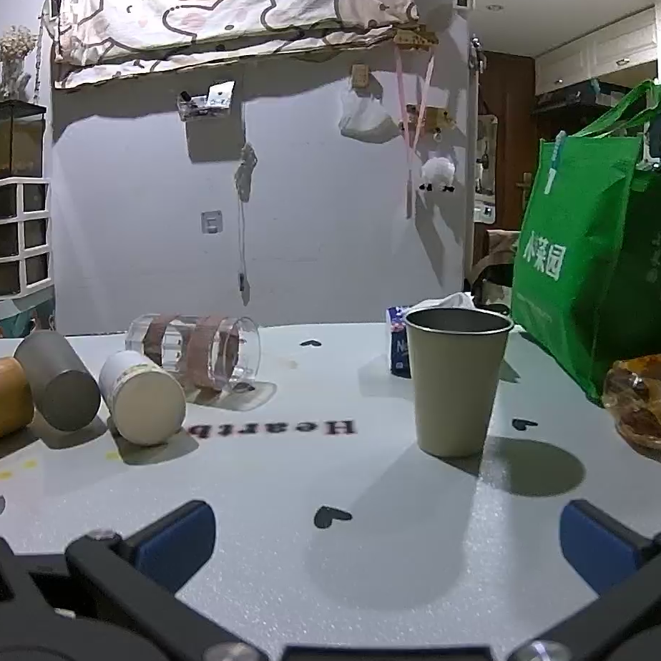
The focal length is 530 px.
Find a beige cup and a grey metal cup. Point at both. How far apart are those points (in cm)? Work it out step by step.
Beige cup: pixel (453, 345), depth ≈ 37.7 cm
Grey metal cup: pixel (64, 390), depth ≈ 41.4 cm
Gap in the image plane ≈ 33.9 cm
Depth gap = 41.4 - 37.7 = 3.7 cm
Total distance = sqrt(gap in the image plane^2 + depth gap^2) = sqrt(33.9^2 + 3.7^2) = 34.1 cm
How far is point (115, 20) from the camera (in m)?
1.025
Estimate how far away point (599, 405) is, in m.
0.519
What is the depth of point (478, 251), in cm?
145.5
